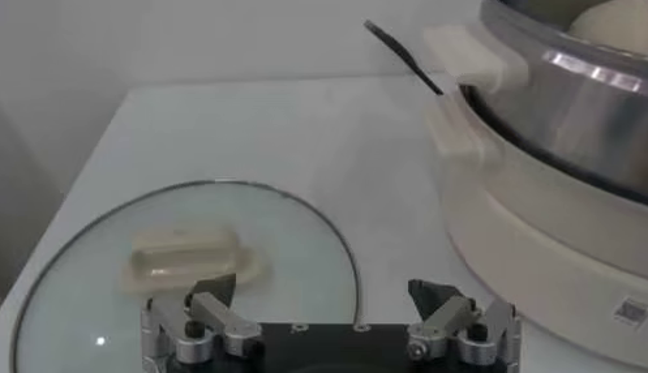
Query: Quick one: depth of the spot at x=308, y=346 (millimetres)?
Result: Approximately 151 mm
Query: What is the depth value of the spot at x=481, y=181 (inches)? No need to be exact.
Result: Approximately 13 in
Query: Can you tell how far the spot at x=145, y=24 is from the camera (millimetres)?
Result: Approximately 581 mm
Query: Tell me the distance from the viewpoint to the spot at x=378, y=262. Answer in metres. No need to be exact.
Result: Approximately 0.39 m
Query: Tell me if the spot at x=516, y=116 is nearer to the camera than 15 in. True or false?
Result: True
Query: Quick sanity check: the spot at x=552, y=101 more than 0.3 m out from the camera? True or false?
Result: False
